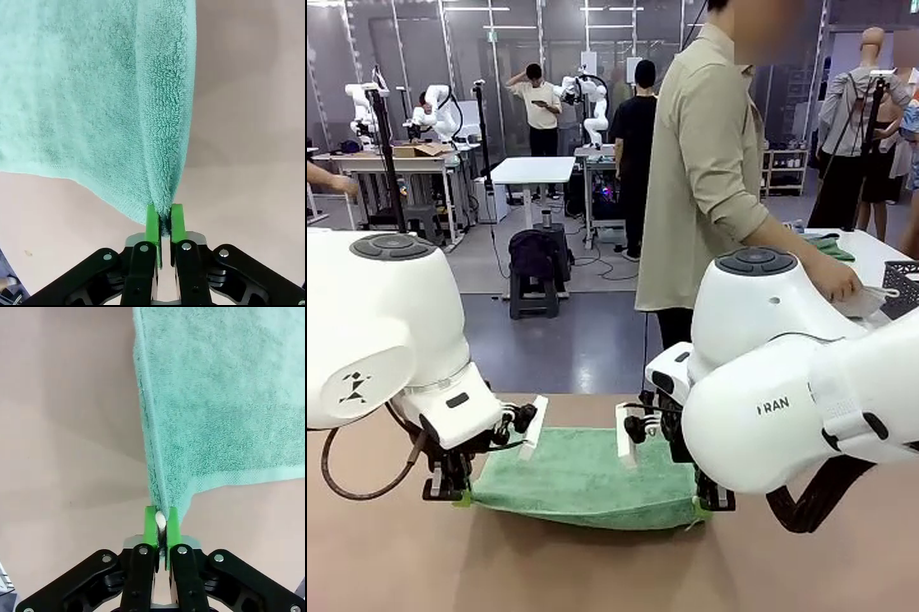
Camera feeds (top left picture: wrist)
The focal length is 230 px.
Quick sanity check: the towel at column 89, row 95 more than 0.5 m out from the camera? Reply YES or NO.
NO.
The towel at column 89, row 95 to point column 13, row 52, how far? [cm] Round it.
13 cm.
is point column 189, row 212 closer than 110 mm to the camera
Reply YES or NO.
NO.
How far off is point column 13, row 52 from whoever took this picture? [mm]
235 mm.
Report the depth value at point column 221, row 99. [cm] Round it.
21 cm.
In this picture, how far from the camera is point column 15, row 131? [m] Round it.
0.28 m.
